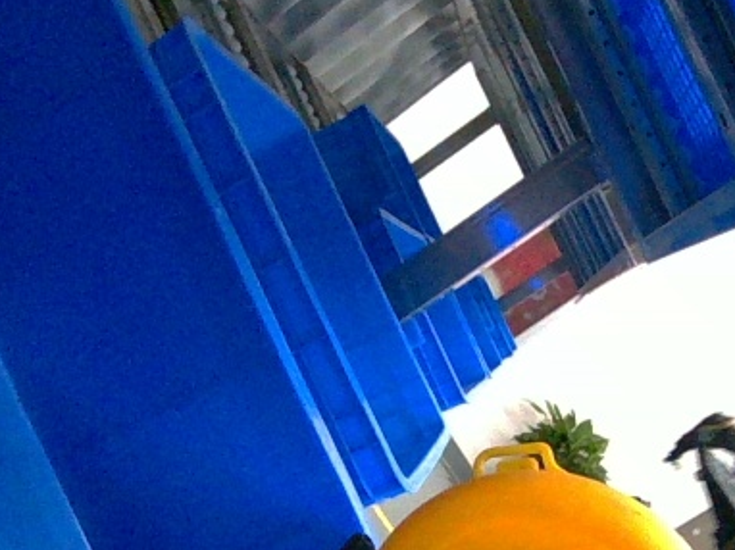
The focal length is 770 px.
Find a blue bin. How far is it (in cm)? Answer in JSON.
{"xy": [391, 462], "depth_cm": 60.9}
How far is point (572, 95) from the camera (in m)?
0.934
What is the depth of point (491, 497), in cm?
7.8
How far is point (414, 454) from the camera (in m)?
0.807
